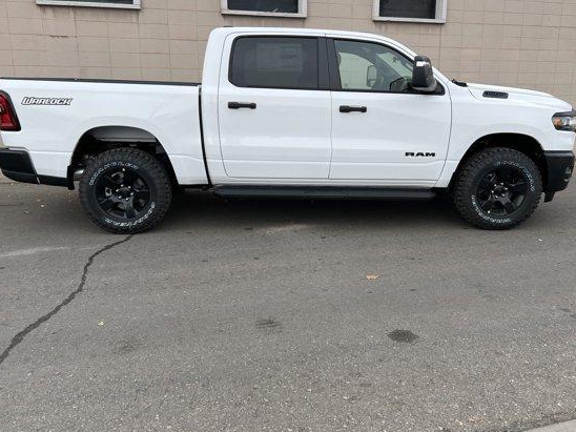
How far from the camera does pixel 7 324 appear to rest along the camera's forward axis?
3504mm

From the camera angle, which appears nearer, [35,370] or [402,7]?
[35,370]

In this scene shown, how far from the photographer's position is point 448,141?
17.2 feet

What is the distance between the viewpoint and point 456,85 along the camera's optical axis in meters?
5.26

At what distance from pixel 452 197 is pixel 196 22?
511 centimetres

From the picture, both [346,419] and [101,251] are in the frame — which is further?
[101,251]

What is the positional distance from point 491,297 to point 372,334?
1144 mm

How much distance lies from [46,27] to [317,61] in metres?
4.99

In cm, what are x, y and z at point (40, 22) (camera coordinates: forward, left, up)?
(784, 375, 293)

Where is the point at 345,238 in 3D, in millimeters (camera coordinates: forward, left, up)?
(5305, -589, -225)

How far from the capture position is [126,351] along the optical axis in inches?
124

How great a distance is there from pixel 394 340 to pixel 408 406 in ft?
2.20

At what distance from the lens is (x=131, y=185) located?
17.5ft

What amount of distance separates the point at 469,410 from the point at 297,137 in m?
3.20

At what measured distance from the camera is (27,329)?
11.3 feet

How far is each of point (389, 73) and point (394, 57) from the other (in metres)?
0.17

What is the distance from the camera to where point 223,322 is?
352 centimetres

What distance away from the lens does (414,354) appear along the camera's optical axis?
310 centimetres

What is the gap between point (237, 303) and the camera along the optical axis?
3810 millimetres

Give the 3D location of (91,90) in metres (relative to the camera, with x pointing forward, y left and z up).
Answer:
(4.99, 1.89, 1.21)

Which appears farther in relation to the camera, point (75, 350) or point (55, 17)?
point (55, 17)

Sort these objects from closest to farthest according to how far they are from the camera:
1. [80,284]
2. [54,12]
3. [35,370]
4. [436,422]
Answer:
[436,422] < [35,370] < [80,284] < [54,12]

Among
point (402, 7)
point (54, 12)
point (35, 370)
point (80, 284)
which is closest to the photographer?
point (35, 370)
